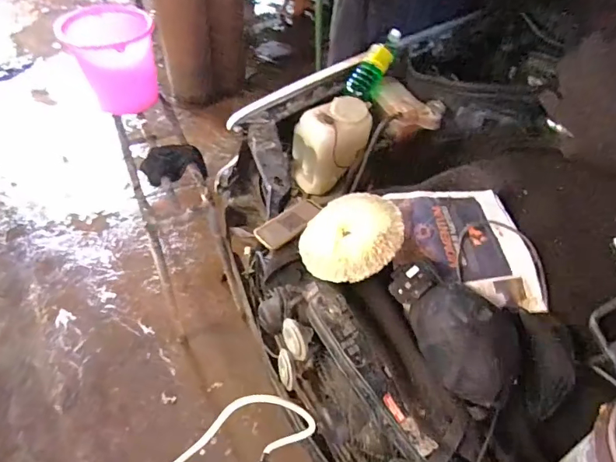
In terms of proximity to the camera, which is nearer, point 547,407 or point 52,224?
point 547,407

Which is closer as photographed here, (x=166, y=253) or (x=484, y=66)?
(x=484, y=66)

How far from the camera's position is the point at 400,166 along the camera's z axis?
4.615 ft

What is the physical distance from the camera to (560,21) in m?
1.42

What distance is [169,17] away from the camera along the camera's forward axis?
2180 mm

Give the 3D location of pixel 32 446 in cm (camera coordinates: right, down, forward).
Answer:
(-89.2, 69.5, 142.6)

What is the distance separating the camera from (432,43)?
1.47 m

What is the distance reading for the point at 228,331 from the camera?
165.1 centimetres

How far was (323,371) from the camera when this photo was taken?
98.1 centimetres

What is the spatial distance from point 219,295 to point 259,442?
61.0 centimetres

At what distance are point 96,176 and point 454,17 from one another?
5.937ft

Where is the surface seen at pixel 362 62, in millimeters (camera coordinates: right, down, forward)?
(167, -520, 1363)

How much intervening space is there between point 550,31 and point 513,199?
779mm

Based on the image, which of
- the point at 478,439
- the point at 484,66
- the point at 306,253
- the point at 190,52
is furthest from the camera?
the point at 190,52

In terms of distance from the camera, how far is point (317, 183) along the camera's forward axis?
1.43 meters

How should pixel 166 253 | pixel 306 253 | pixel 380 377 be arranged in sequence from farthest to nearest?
pixel 166 253 > pixel 306 253 > pixel 380 377

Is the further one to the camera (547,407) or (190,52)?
(190,52)

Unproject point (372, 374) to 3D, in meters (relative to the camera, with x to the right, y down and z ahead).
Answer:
(0.121, 0.270, 0.830)

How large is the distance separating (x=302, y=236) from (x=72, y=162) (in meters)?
1.84

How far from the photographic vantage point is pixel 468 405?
753mm

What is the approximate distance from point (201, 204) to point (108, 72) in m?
0.60

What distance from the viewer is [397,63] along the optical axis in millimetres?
1443

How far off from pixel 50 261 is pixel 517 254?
1824 millimetres
